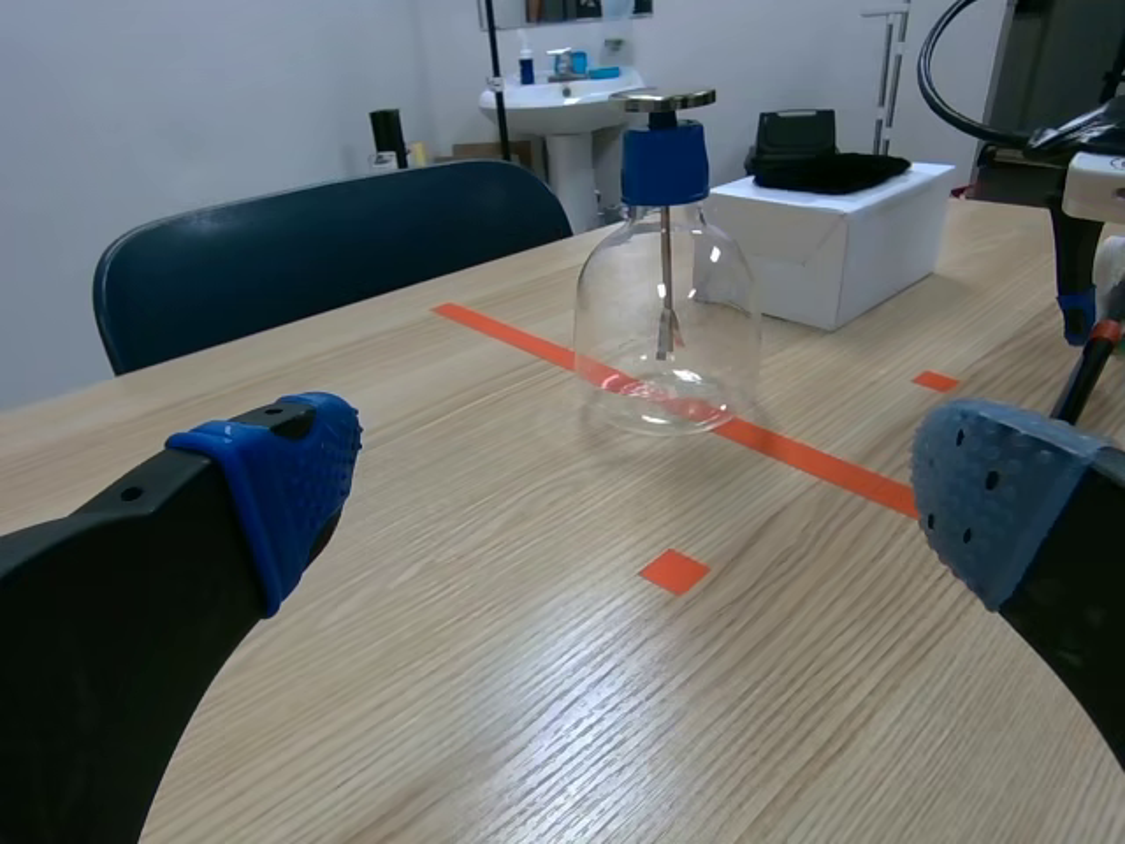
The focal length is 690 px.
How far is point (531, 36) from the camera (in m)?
2.353
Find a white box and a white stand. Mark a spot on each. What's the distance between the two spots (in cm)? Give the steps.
White box: at (830, 255), depth ≈ 42.2 cm
White stand: at (568, 150), depth ≈ 232.0 cm
Gap in the image plane ≈ 86.3 cm
Depth gap = 232.0 − 42.2 = 189.8 cm
Distance = √(gap in the image plane² + depth gap²) = √(86.3² + 189.8²) = 208.5 cm
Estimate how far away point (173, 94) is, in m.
1.262
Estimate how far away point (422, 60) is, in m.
2.356
